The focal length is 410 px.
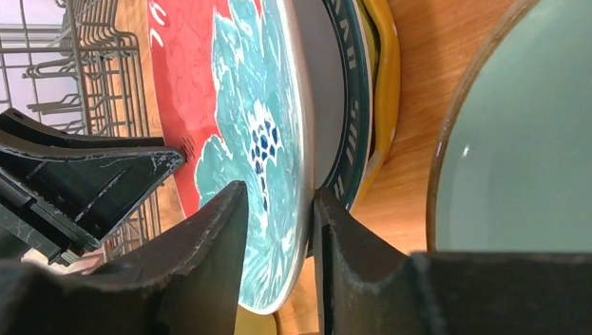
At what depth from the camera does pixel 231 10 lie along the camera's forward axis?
18.7 cm

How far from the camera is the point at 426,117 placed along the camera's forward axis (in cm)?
19.1

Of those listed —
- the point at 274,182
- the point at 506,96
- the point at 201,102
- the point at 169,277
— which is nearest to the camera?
the point at 169,277

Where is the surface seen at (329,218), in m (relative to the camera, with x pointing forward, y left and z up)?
(0.105, -0.009, -0.013)

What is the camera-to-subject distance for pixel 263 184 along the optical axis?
18.9cm

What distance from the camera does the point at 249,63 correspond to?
0.601ft

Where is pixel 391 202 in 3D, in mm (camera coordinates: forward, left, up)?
(218, -50, -18)

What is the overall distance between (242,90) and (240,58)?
0.051 feet

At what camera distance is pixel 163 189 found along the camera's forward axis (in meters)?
0.517

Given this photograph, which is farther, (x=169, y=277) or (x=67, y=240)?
(x=67, y=240)

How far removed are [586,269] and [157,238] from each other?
8.2 cm

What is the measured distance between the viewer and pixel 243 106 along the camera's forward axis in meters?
0.198

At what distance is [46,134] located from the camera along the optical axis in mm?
274

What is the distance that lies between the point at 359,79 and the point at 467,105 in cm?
5.8

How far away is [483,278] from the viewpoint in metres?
0.033

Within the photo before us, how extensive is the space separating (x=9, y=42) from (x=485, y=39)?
889mm

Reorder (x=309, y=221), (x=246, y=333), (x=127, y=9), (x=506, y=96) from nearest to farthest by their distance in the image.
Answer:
(x=506, y=96), (x=309, y=221), (x=246, y=333), (x=127, y=9)

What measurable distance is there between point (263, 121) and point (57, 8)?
2.724ft

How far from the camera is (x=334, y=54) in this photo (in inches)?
5.32

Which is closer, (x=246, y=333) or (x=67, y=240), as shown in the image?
(x=67, y=240)

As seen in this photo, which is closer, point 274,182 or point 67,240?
point 274,182

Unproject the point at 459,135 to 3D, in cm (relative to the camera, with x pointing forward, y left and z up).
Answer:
(9.0, -3.6, 0.7)

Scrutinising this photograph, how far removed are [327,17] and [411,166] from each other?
98 millimetres
